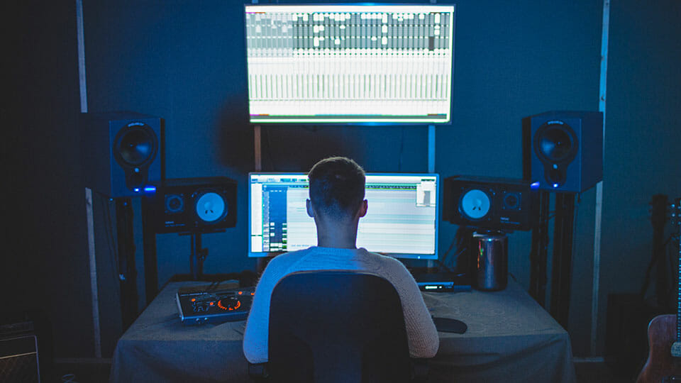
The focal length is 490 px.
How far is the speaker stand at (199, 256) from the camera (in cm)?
248.8
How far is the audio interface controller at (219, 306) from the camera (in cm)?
196.5
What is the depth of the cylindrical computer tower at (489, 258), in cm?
226.2
